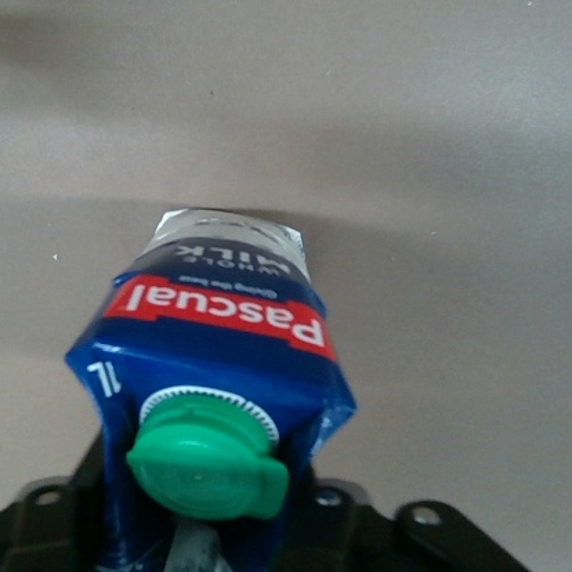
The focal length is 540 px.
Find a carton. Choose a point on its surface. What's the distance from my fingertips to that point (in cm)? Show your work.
Where the fingertips would meet: at (200, 473), depth: about 16.4 cm
Carton: at (217, 350), depth: about 11.8 cm
Ahead = object depth - fingertip depth = 11.8 - 16.4 = -4.6 cm
Right of the fingertips: about 0.7 cm
Down from the fingertips: about -4.5 cm
Distance = sqrt(ahead^2 + right^2 + down^2) = sqrt((-4.6)^2 + 0.7^2 + (-4.5)^2) = 6.5 cm
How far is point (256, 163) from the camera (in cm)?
28.5
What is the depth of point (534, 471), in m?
0.339
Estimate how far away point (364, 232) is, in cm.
29.5
